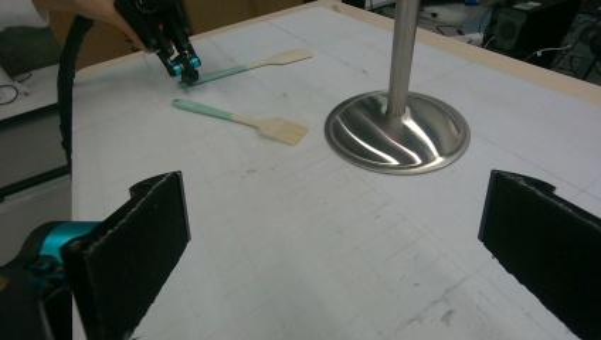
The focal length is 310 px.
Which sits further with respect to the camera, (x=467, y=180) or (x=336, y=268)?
(x=467, y=180)

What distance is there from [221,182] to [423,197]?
18.2cm

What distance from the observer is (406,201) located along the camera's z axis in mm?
254

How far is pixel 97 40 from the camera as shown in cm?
160.9

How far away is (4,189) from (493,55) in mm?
1768

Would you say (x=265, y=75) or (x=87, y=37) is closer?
(x=265, y=75)

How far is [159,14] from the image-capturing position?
393mm

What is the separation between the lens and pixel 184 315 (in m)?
0.204

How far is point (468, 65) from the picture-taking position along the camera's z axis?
41.1 centimetres

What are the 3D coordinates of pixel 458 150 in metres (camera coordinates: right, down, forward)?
(0.148, -0.017, 0.287)

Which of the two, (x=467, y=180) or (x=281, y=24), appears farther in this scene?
(x=281, y=24)

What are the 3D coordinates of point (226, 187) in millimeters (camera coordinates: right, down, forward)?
(-70, 17, 289)

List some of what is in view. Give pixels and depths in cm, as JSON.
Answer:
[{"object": "steel utensil stand", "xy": [396, 131], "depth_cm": 31.1}, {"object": "spoon", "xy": [270, 60], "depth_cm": 48.9}, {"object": "spatula", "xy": [248, 122], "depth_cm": 35.9}]

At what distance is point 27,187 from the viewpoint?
1.291 metres

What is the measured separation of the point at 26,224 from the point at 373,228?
1415 millimetres

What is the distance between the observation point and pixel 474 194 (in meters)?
0.252

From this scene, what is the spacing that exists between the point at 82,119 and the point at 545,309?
0.521 meters

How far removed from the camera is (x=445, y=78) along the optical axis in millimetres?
392
